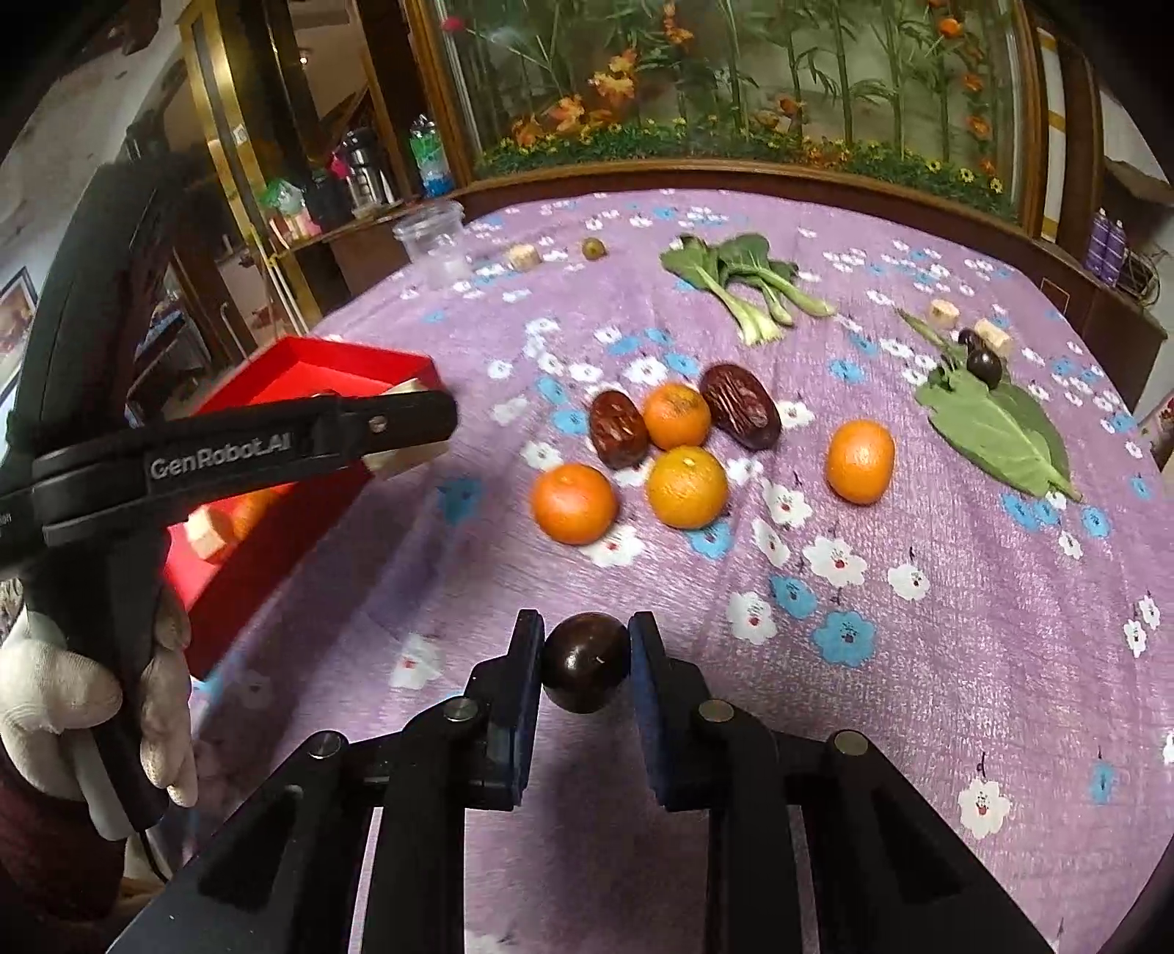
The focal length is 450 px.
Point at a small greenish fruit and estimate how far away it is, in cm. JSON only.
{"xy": [593, 248], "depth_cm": 39.6}
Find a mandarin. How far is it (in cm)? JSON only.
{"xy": [677, 417], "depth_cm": 19.6}
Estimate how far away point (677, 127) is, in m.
0.923
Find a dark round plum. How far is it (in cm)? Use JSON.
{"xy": [585, 663], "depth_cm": 10.8}
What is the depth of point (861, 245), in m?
0.379
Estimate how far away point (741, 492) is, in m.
0.190
